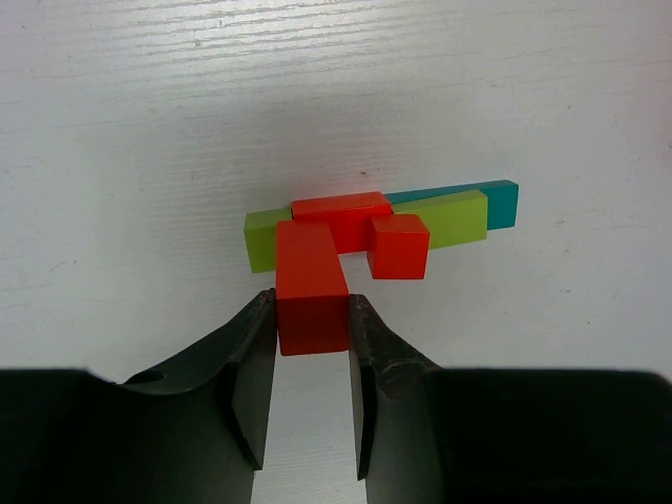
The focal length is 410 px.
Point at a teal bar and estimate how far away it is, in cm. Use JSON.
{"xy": [506, 200], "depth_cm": 22.8}
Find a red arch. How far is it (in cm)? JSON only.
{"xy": [338, 210], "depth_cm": 20.7}
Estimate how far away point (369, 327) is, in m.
0.107
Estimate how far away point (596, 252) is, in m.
0.265
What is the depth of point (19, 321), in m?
0.237
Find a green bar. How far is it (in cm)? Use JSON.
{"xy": [458, 217], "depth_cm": 21.5}
